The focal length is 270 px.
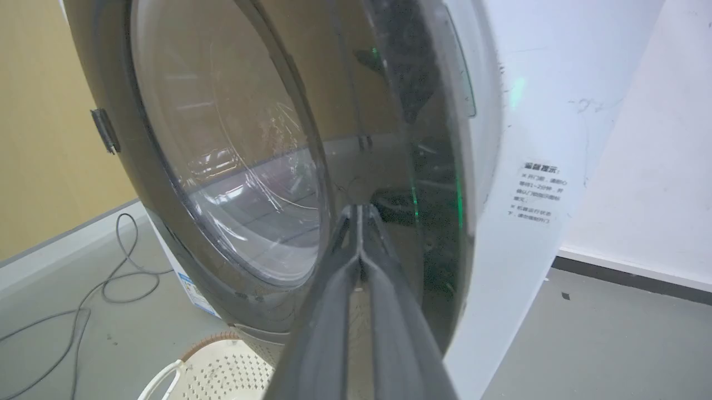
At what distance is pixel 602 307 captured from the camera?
0.644m

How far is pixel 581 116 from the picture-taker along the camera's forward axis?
0.170 metres

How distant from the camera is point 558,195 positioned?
7.81 inches

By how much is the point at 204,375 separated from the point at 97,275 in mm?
609

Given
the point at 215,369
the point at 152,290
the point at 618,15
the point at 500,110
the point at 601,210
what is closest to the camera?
the point at 618,15

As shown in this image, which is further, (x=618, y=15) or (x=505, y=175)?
(x=505, y=175)

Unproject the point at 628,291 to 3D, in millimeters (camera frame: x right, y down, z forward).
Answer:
(720, 244, 680)

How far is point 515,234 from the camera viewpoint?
0.227m

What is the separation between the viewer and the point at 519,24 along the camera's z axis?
0.531 ft

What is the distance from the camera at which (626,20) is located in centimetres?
14.0

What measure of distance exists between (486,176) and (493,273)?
100 mm

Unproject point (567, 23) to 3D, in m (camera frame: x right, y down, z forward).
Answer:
(0.124, -0.102, 0.152)

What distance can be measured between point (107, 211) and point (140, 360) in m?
0.611

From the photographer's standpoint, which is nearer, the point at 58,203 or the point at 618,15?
the point at 618,15

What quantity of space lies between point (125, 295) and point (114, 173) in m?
0.449

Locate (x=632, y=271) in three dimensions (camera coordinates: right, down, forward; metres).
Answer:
(0.716, 0.188, 0.669)

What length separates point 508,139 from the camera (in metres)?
0.195

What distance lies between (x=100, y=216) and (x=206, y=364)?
80.3 centimetres

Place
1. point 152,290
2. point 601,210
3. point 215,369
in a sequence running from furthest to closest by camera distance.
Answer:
point 152,290
point 601,210
point 215,369

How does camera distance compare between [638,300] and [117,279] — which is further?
[117,279]

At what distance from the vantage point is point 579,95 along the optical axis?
16.5 centimetres

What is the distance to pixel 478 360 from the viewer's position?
325 mm

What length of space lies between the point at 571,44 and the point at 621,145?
0.604m
